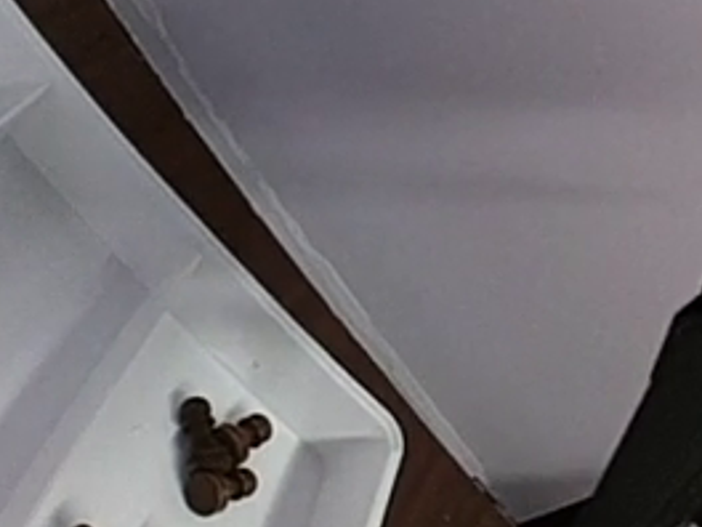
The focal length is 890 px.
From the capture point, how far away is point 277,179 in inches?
18.84

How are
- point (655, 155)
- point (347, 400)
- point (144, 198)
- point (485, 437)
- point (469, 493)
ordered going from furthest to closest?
point (485, 437)
point (469, 493)
point (655, 155)
point (347, 400)
point (144, 198)

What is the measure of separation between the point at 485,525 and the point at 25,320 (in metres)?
0.250

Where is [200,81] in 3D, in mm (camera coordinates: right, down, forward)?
(-82, -95, 469)

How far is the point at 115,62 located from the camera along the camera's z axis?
1.240ft

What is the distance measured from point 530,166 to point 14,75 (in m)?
0.245

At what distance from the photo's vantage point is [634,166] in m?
0.409

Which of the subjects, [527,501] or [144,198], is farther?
[527,501]

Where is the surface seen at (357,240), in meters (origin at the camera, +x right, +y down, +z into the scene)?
(0.004, -0.012, 0.479)

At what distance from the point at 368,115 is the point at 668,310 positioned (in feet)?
0.598

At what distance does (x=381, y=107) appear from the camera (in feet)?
1.447

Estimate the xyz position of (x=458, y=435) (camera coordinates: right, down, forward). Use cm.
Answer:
(6.1, 10.0, 51.6)

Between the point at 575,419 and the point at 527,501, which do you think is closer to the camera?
the point at 575,419

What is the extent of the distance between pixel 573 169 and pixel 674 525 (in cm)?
31.1

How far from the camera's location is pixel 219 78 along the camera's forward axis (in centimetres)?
46.5

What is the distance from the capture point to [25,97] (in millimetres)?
300

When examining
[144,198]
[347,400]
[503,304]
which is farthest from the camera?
[503,304]

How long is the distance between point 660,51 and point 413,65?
0.119 m

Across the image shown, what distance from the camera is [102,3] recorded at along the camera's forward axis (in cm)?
38.6

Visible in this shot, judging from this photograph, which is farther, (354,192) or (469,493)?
(354,192)

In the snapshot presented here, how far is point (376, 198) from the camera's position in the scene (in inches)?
18.29

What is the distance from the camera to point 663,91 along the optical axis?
387mm

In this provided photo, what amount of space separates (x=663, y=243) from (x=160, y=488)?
10.49 inches
